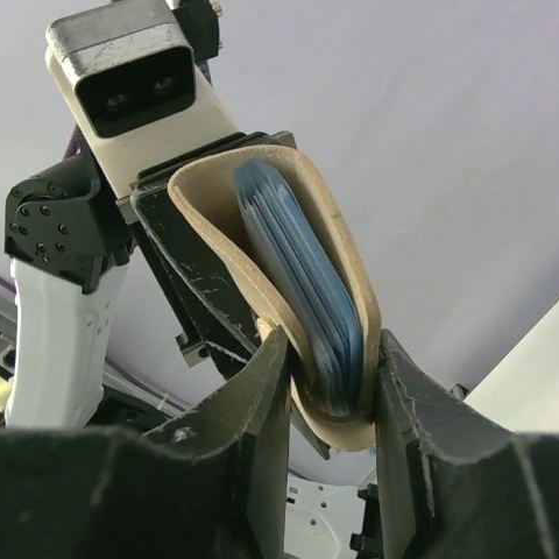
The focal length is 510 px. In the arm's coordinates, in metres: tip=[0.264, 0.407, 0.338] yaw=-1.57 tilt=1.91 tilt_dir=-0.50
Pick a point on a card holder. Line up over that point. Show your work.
Card holder: pixel (281, 247)
Spot straight below the gripper: (333, 337)
Offset right in the picture: about 0.015 m (measured parallel to the ground, though from here the point appears left of the landing spot)
Offset up in the picture: about -0.008 m (measured parallel to the ground, though from here the point appears above the landing spot)
Picture right, in the arm's axes = (cos(yaw), sin(yaw)) = (cos(-1.57), sin(-1.57)) = (0.001, -1.000)
Picture up, in the arm's axes = (-sin(yaw), cos(yaw)) = (1.000, 0.001)
Move = offset right * picture right + offset up * picture up = 0.015 * (0.001, -1.000) + (-0.008) * (1.000, 0.001) = (-0.008, -0.015) m
Target = tip + move = (0.264, 0.407) + (-0.008, -0.015) = (0.256, 0.392) m
Distance to move = sqrt((-0.008)^2 + (-0.015)^2) = 0.017 m
Lined up before moving (within 0.02 m)? 0.017 < 0.02, so yes
